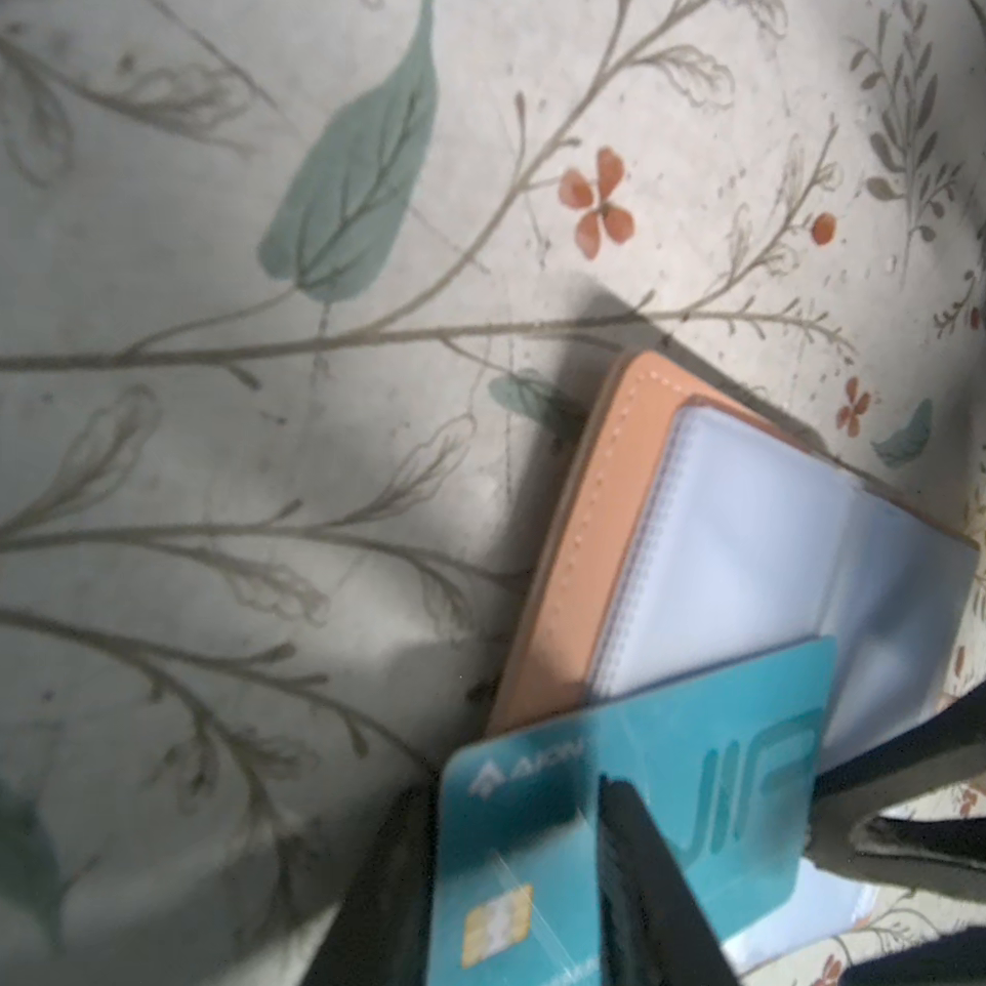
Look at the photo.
<question>Gripper vs the holder at pixel (589, 540) in the camera picture: move up or move down to point straight at it?</question>
<answer>Up.</answer>
<question>is the holder at pixel (589, 540) on the gripper's right side
Yes or no?</question>
<answer>Yes.</answer>
<question>How far must the jaws travel forward to reach the level of the holder at pixel (589, 540)? Give it in inches.</question>
<answer>0.7in.</answer>
<question>Measured only along the gripper's pointing direction, how far away from the fingertips is the teal credit card at pixel (699, 748)? Give it in inches.</question>
<answer>0.8in.</answer>
